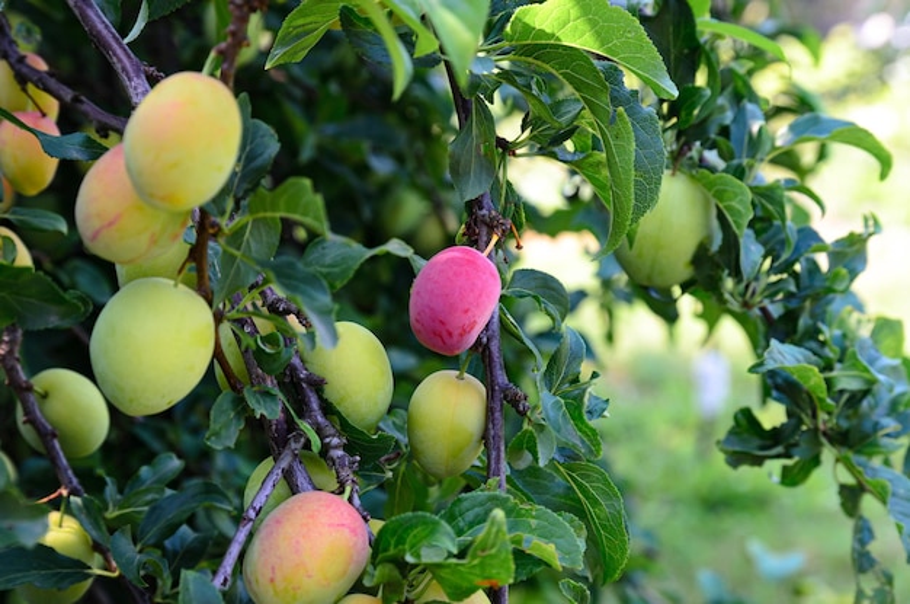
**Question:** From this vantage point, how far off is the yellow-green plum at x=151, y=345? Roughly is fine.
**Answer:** Approximately 20 in

